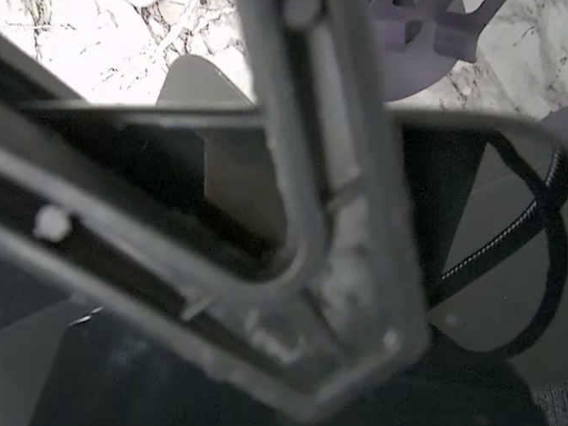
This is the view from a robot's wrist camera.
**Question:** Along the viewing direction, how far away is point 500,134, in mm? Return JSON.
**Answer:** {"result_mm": 60}

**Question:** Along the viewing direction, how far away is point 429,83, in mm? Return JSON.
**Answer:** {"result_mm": 345}

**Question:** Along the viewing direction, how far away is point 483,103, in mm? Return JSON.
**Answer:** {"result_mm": 351}

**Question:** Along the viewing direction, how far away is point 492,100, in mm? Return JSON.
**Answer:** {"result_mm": 352}

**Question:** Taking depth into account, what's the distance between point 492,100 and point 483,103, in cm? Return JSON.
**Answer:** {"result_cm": 0.5}

